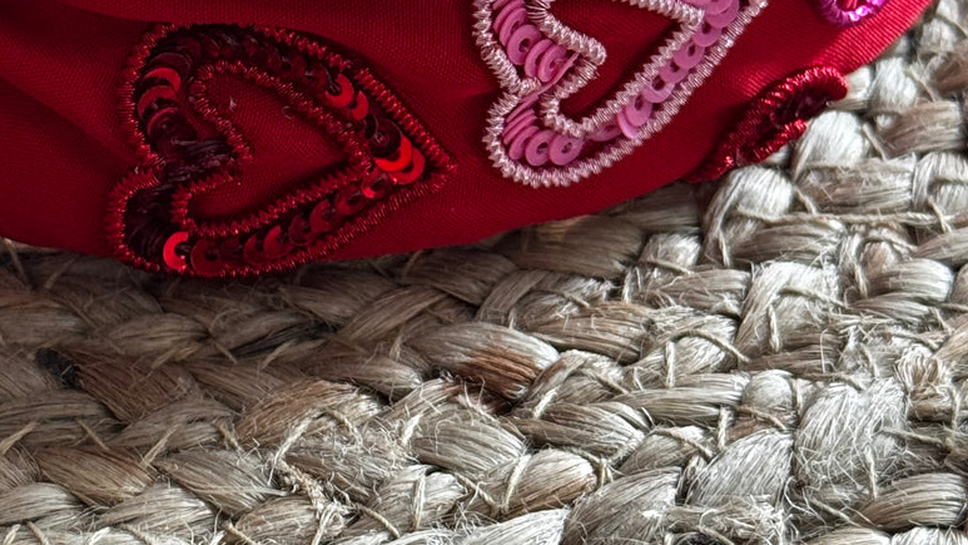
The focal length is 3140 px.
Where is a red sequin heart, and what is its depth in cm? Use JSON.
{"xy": [224, 150], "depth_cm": 25.4}
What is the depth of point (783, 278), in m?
0.265
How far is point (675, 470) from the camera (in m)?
0.251
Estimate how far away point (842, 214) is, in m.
0.273
